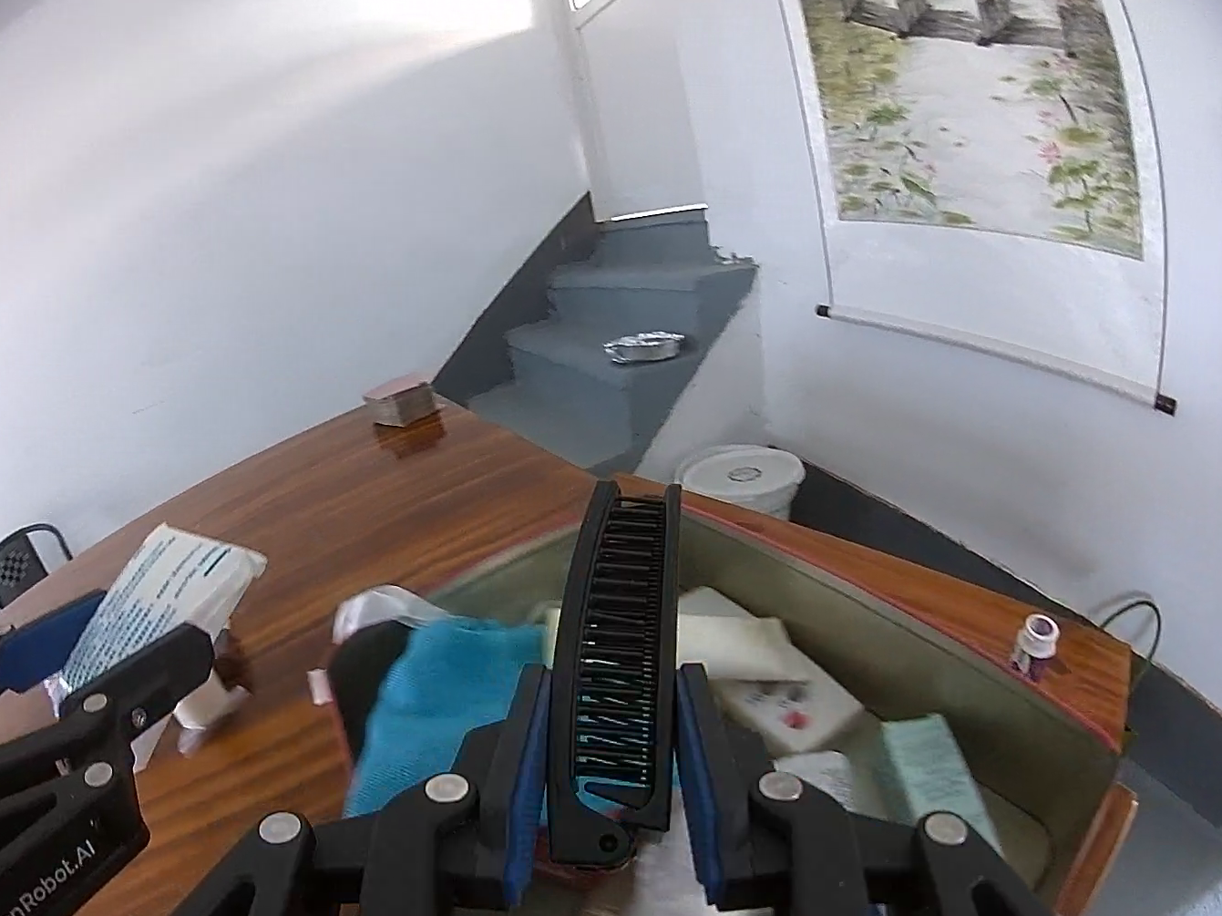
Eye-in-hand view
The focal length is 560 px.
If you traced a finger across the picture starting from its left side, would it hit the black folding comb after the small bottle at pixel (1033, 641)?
no
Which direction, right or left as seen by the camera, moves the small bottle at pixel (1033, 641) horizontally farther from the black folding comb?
right
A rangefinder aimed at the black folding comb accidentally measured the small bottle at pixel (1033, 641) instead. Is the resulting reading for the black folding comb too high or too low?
too high
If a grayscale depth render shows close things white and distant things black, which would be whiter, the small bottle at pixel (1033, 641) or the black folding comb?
the black folding comb
